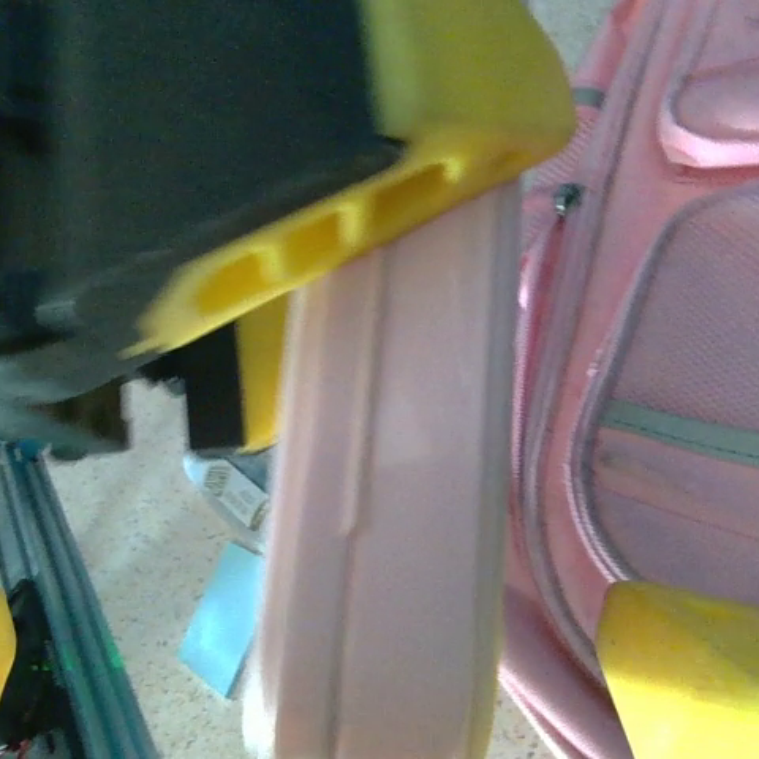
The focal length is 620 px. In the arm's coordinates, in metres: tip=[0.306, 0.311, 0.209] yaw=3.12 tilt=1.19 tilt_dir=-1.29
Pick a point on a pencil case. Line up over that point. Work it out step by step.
Pencil case: at (392, 522)
Where the gripper would land: (563, 710)
Gap right in the image ≈ 0.024 m, after correcting for the viewing angle (in raw pixels, the point is left of the landing spot)
Gap up in the image ≈ 0.005 m
Image right, in the arm's axes = (cos(yaw), sin(yaw)) = (cos(3.12), sin(3.12)) = (-1.000, 0.022)
Image up, in the arm's axes = (-sin(yaw), cos(yaw)) = (-0.022, -1.000)
Move = gap right × image right + gap up × image up = 0.024 × (-1.000, 0.022) + 0.005 × (-0.022, -1.000) = (-0.024, -0.004) m
Target = tip + move = (0.306, 0.311) + (-0.024, -0.004) = (0.282, 0.307) m
Distance to move = √((-0.024)² + (-0.004)²) = 0.024 m
Lined up already (within 0.02 m)? 0.024 ≥ 0.02, so no
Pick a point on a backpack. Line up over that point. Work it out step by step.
Backpack: at (687, 317)
Where the gripper would land: (563, 710)
Gap right in the image ≈ 0.068 m
Gap up in the image ≈ 0.099 m
Image right, in the arm's axes = (cos(yaw), sin(yaw)) = (cos(3.12), sin(3.12)) = (-1.000, 0.022)
Image up, in the arm's axes = (-sin(yaw), cos(yaw)) = (-0.022, -1.000)
Move = gap right × image right + gap up × image up = 0.068 × (-1.000, 0.022) + 0.099 × (-0.022, -1.000) = (-0.070, -0.098) m
Target = tip + move = (0.306, 0.311) + (-0.070, -0.098) = (0.236, 0.213) m
Distance to move = √((-0.070)² + (-0.098)²) = 0.120 m
Lined up already (within 0.02 m)? 0.120 ≥ 0.02, so no
